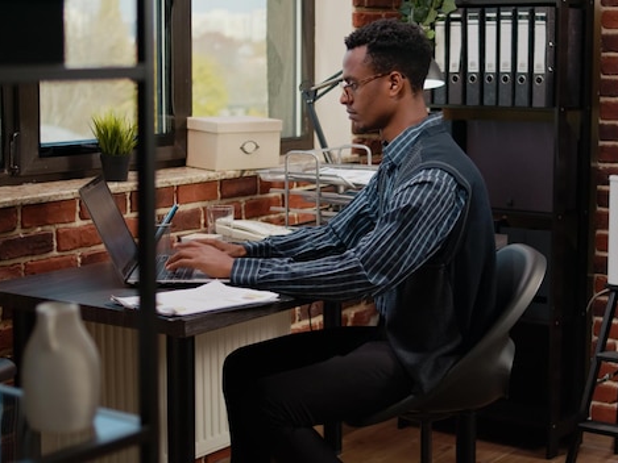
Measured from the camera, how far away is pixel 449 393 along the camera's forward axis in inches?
108

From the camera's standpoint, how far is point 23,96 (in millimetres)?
3408

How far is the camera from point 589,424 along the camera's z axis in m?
3.78

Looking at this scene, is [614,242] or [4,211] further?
[614,242]

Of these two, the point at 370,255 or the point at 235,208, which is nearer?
the point at 370,255

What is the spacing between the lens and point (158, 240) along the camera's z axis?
10.4 ft

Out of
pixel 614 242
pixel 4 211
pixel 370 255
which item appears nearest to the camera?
pixel 370 255

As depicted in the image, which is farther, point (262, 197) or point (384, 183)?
point (262, 197)

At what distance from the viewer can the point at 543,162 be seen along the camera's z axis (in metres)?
4.10

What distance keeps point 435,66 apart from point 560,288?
2.85ft

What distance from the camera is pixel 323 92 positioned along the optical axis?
4.13 metres

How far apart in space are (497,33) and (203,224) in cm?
115

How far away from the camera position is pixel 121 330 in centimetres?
332

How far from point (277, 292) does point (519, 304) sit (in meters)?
0.55

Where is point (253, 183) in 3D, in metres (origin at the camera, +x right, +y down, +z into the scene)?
(-0.18, -0.16, 4.03)

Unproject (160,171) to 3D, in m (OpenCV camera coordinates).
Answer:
(-0.47, -0.19, 3.87)

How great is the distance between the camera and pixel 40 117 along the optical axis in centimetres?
349

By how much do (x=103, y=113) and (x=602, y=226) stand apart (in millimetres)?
1757

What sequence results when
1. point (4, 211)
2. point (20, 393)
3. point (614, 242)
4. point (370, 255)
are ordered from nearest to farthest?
point (20, 393) < point (370, 255) < point (4, 211) < point (614, 242)

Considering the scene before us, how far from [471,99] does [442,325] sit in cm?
154

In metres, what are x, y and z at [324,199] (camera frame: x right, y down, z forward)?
(0.05, -0.10, 3.66)

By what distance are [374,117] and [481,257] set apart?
47 cm

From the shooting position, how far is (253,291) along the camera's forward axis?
2.83 metres
